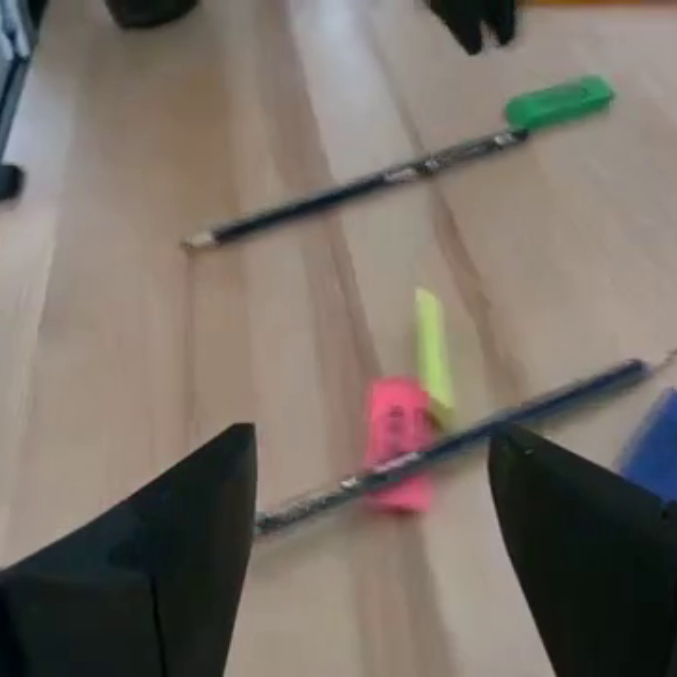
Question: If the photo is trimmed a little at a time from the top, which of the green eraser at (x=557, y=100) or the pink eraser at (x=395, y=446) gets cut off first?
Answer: The green eraser.

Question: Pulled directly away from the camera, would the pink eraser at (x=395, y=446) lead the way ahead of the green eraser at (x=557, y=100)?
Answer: No.

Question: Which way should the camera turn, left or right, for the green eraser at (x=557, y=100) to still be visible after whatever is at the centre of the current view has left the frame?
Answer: Right.

